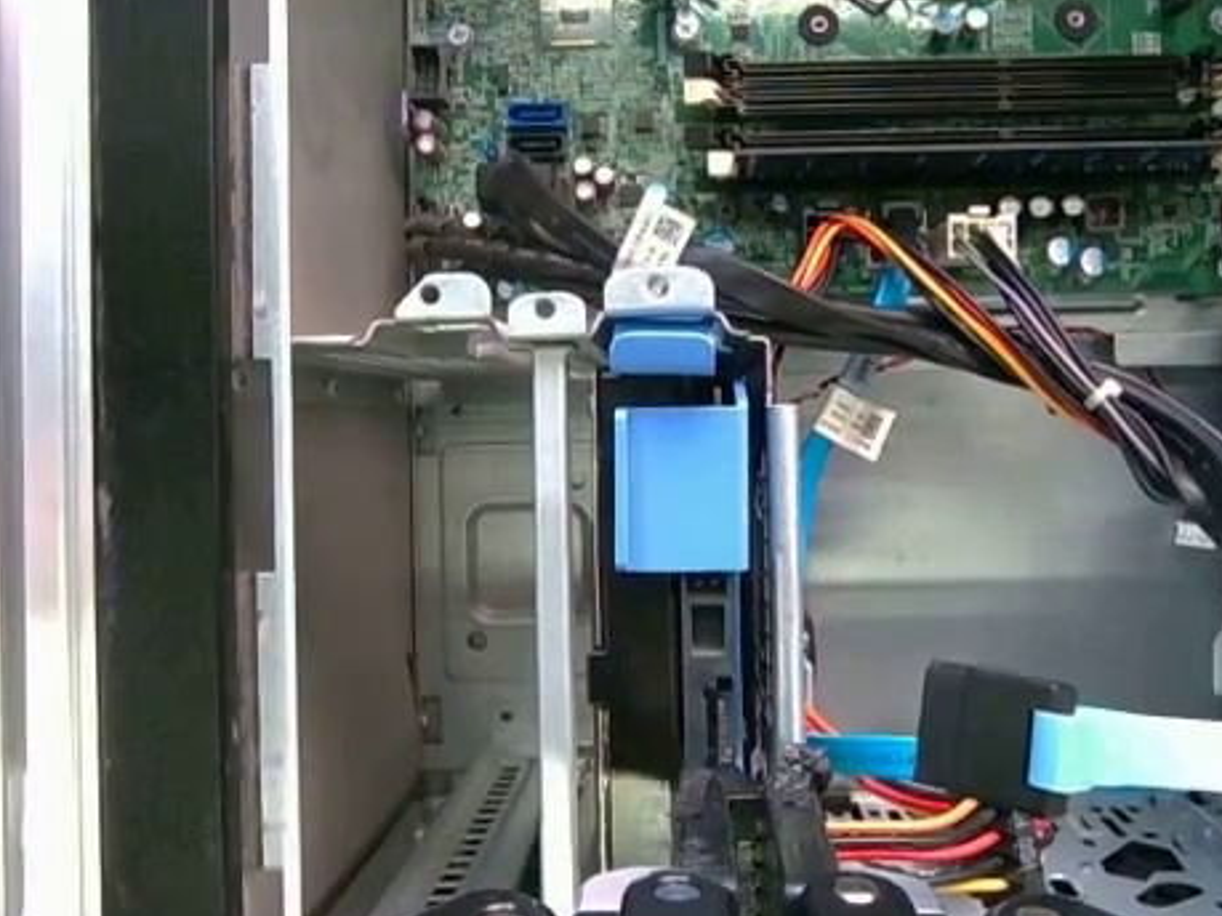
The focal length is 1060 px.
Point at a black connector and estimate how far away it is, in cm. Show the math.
Pixel: (978, 709)
Edge pixels: (985, 803), (1007, 672)
Size in the image = sqrt((1007 - 985)^2 + (803 - 672)^2) = 133 px
True size ≈ 1.4 cm
Distance from the camera = focal length * true size / size in the image = 1060 * 1.4 / 133 = 11.2 cm
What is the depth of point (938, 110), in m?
0.298
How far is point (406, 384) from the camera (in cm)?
30.7
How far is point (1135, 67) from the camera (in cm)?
29.9
